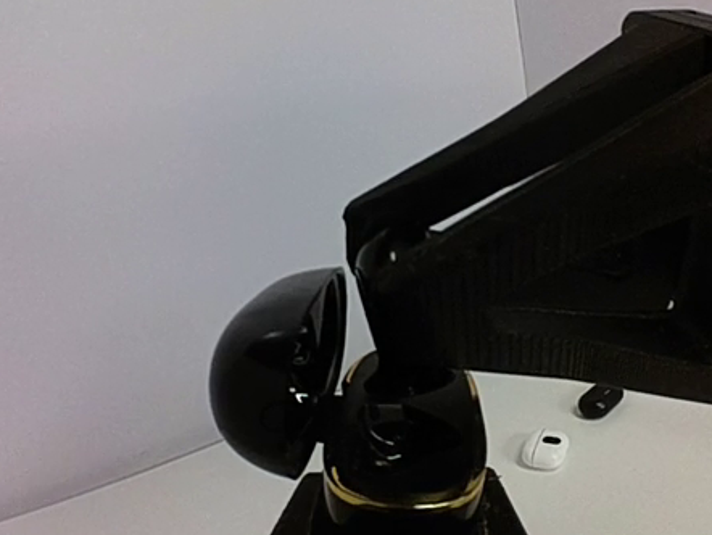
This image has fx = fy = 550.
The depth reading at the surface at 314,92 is 26.7 inches.
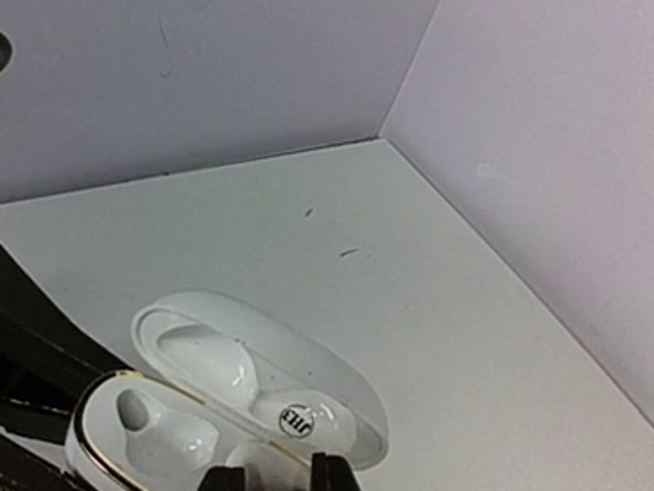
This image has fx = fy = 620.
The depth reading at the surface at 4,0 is 15.3 inches.
